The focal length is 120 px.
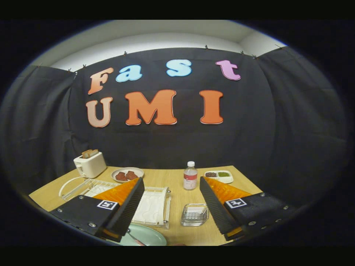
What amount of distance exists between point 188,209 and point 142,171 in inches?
15.23

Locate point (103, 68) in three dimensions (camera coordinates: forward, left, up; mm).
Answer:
(689, 559, 594)

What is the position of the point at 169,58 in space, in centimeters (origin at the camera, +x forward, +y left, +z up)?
(67.2, 4.3, 57.9)

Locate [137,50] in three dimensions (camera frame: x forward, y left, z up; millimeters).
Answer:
(672, 276, 723)

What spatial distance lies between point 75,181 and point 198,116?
35.01 inches

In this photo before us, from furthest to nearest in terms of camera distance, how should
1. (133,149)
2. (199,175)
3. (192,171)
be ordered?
(133,149)
(199,175)
(192,171)

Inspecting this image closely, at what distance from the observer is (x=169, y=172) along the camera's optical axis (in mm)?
701

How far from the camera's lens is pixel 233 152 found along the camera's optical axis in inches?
29.69

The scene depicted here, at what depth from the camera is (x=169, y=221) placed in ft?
1.030

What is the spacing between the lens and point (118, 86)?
714 millimetres

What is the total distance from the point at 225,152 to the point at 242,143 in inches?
5.56

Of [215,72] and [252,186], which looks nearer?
[252,186]

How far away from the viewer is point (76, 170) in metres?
0.601

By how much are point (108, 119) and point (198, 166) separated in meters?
0.729

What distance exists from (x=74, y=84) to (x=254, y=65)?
148.9cm

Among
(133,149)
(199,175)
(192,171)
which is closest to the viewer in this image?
(192,171)

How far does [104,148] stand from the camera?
0.794m

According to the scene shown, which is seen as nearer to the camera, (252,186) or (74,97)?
(252,186)

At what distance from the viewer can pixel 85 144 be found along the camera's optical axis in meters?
0.808

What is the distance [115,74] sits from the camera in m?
0.697

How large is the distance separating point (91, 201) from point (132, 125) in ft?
2.434

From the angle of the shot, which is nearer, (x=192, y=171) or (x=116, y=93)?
(x=192, y=171)

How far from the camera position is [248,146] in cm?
73.9
